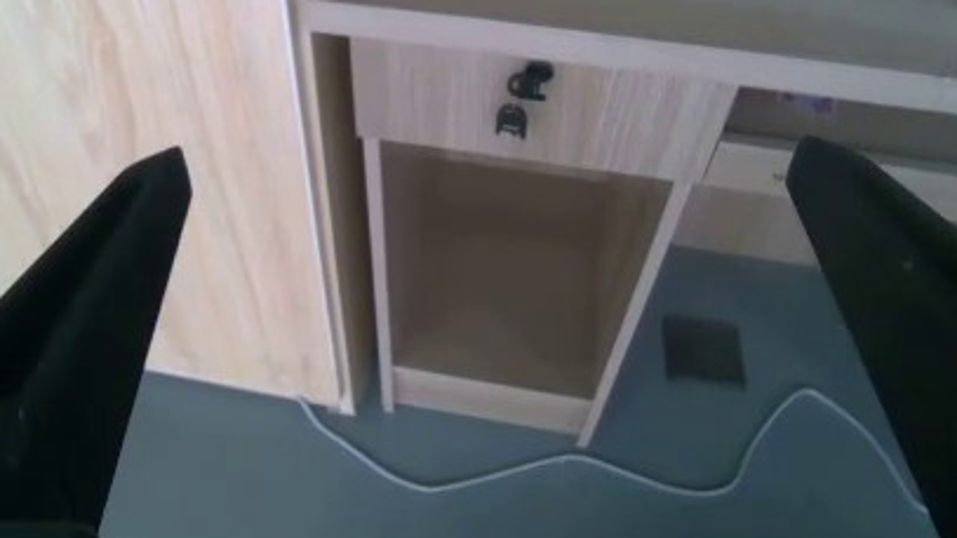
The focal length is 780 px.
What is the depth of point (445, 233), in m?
1.104
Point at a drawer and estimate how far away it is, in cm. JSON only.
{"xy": [619, 120], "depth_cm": 60.0}
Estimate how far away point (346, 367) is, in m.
0.937
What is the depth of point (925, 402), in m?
0.097
